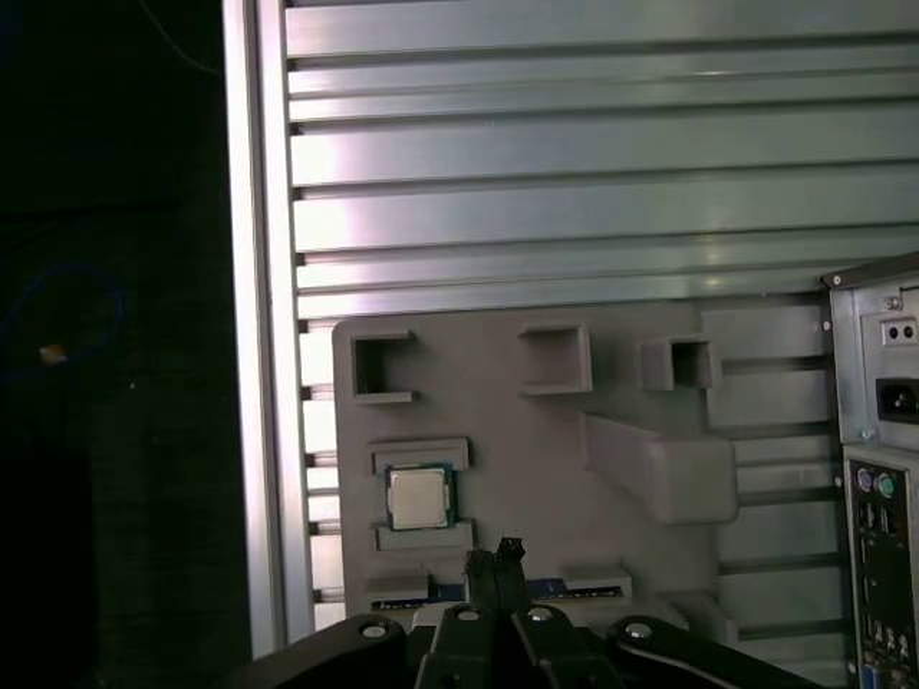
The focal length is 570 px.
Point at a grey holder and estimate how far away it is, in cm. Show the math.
Position in the image: (684, 480)
Edge pixels: (650, 514), (664, 436)
Span in pixels = √((664 − 650)² + (514 − 436)²) = 79 px
True span ≈ 2.8 cm
Distance from the camera = focal length × true span ÷ span in pixels = 570 × 2.8 ÷ 79 = 20.2 cm
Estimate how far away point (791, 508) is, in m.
0.342
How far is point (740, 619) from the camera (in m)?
0.340
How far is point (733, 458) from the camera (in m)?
0.195
